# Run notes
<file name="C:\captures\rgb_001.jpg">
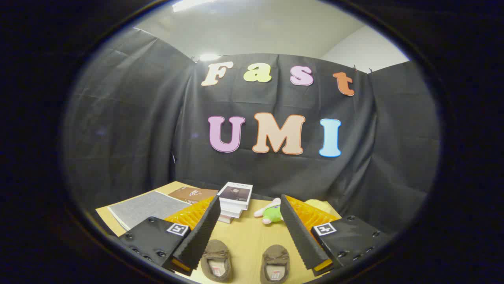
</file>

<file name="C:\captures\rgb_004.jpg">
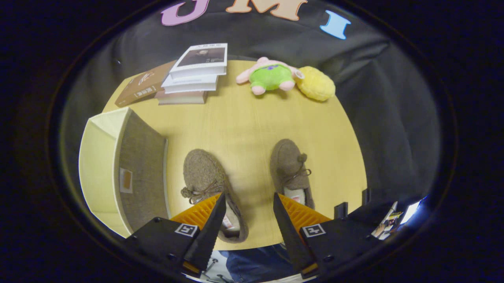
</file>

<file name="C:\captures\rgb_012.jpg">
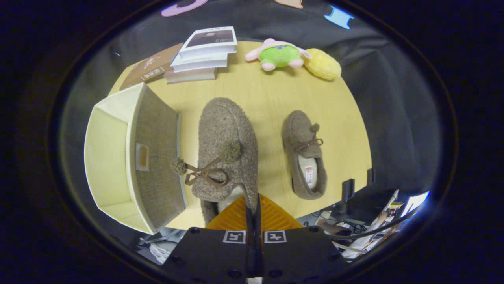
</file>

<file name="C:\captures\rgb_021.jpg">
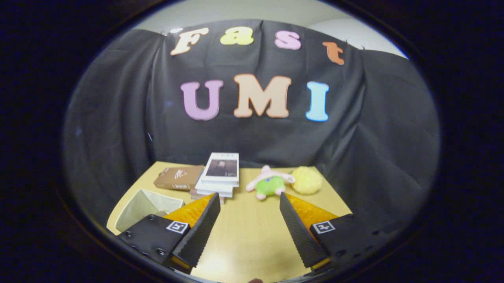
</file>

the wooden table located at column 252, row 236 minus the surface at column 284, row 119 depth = -18.7 in
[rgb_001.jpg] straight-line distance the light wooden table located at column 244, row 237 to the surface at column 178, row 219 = 18.6 in
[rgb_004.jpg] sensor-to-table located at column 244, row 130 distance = 13.4 in
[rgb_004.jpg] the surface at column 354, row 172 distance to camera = 14.0 in
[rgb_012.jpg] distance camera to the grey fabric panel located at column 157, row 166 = 6.8 in
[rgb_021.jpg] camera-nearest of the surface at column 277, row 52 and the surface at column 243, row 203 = the surface at column 243, row 203
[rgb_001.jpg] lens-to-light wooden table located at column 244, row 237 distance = 15.6 in
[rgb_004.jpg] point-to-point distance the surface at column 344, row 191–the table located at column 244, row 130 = 15.3 in
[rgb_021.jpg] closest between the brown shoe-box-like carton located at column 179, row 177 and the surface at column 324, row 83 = the brown shoe-box-like carton located at column 179, row 177
